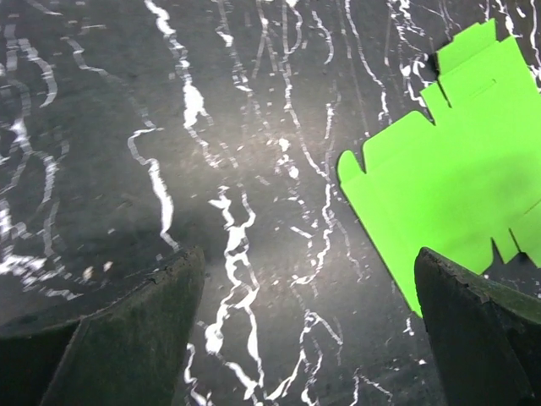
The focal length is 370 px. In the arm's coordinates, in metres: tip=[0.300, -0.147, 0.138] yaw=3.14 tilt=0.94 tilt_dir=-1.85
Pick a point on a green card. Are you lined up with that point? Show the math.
Green card: pixel (466, 183)
Where the gripper would land, going straight down: (251, 232)
Offset right in the image ~ 0.191 m
Offset up in the image ~ 0.038 m
Image right, in the arm's axes = (cos(yaw), sin(yaw)) = (cos(3.14), sin(3.14)) = (-1.000, 0.002)
Image up, in the arm's axes = (-sin(yaw), cos(yaw)) = (-0.002, -1.000)
Move = offset right * image right + offset up * image up = 0.191 * (-1.000, 0.002) + 0.038 * (-0.002, -1.000) = (-0.191, -0.038) m
Goal = tip + move = (0.300, -0.147) + (-0.191, -0.038) = (0.109, -0.185) m
Distance to move = sqrt((-0.191)**2 + (-0.038)**2) = 0.195 m
Lined up (within 0.02 m)? 0.195 >= 0.02, so no
